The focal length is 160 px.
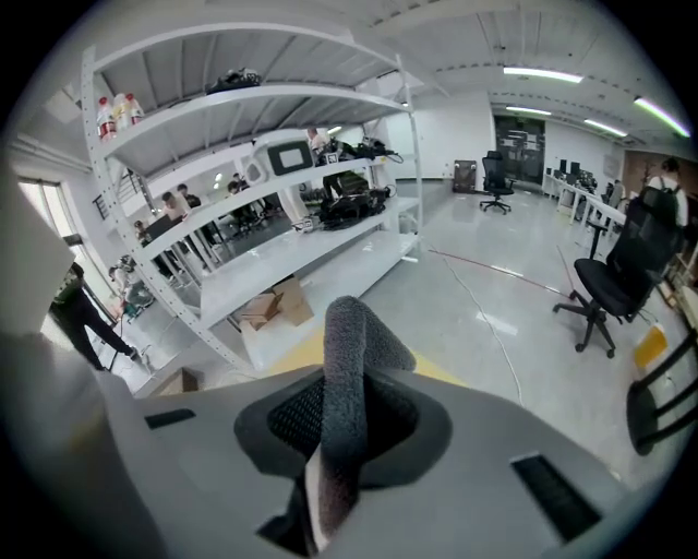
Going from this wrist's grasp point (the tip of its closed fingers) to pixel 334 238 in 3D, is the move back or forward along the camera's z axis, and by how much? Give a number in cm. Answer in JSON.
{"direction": "forward", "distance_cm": 83.5}

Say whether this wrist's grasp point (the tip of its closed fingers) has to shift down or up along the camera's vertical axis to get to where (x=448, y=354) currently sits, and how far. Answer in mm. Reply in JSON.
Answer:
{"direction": "down", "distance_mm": 380}

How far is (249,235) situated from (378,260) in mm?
3343

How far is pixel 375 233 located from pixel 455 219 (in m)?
1.506

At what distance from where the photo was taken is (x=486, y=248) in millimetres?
1601

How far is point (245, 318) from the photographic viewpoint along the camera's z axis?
3.617 ft

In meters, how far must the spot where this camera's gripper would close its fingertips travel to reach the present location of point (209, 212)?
0.704

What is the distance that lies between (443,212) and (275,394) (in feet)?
11.340

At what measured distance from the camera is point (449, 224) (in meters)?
2.242

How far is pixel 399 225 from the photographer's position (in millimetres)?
2156

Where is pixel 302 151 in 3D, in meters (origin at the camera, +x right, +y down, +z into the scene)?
(-0.236, -0.692, 0.708)

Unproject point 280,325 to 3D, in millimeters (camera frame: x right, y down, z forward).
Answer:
(-480, 300, 1115)

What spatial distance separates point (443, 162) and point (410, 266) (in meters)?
4.036

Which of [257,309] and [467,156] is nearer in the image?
[257,309]

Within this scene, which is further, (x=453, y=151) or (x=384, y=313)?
(x=453, y=151)

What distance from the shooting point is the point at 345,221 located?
1.086 m

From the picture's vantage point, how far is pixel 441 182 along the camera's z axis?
3.791 m

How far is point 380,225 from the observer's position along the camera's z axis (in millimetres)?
2079

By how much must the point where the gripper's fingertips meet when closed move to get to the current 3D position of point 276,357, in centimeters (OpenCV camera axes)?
(-43.2, 40.0, 81.5)

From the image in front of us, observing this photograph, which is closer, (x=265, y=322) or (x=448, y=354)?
(x=448, y=354)

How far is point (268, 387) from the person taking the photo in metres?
0.069

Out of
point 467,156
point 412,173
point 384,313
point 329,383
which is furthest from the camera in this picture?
point 412,173

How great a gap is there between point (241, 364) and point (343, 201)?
3.966 ft

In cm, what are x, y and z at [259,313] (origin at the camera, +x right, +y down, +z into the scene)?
(-62.9, 21.2, 107.7)

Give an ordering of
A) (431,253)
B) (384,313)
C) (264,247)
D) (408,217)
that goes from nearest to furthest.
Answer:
(264,247) < (384,313) < (431,253) < (408,217)

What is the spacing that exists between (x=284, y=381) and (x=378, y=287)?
1.441 meters

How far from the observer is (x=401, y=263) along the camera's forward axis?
5.563 ft
